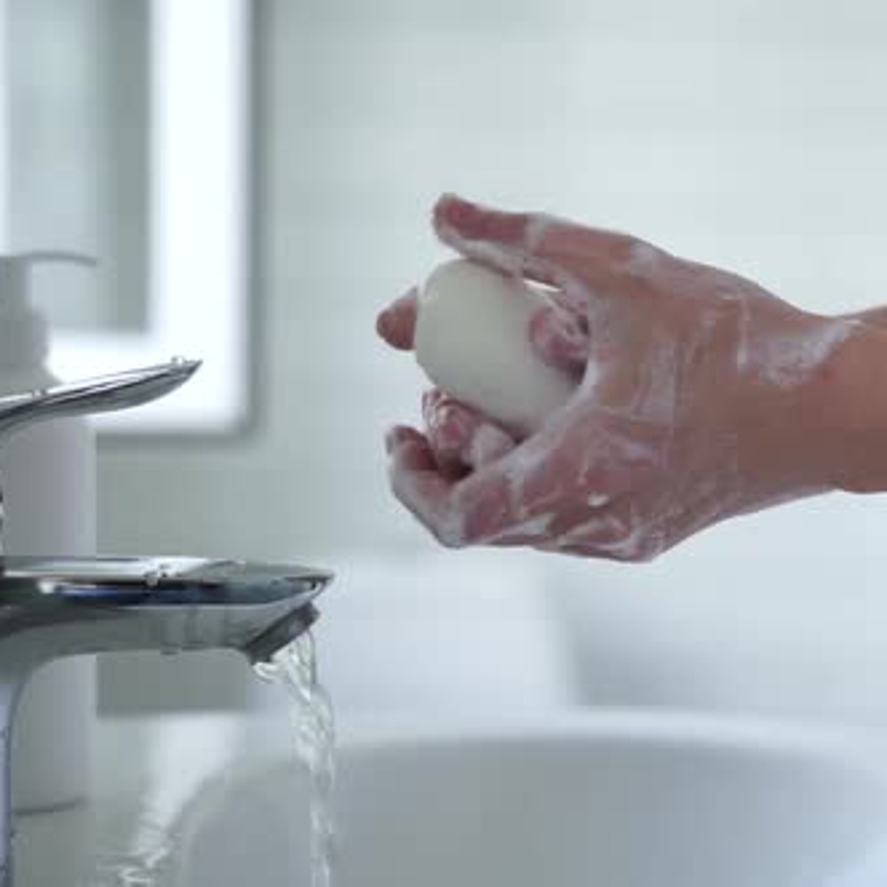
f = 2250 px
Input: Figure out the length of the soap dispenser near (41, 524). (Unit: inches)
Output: 7.8 in
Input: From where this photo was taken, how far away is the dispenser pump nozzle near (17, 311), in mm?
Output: 815 mm
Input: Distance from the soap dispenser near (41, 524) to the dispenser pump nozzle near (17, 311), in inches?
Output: 3.1 in
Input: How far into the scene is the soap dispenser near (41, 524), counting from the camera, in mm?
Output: 811 mm
